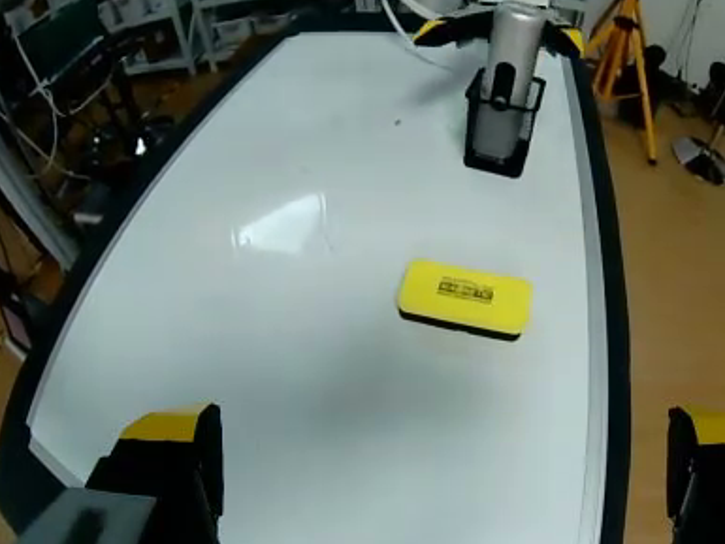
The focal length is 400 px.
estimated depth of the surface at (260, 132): 54.6 centimeters
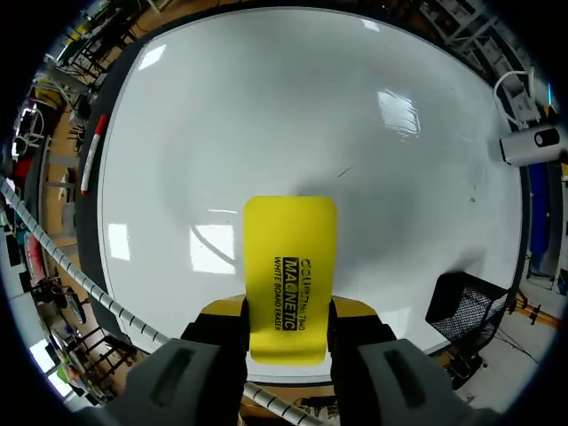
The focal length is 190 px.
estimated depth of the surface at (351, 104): 16.9 centimeters
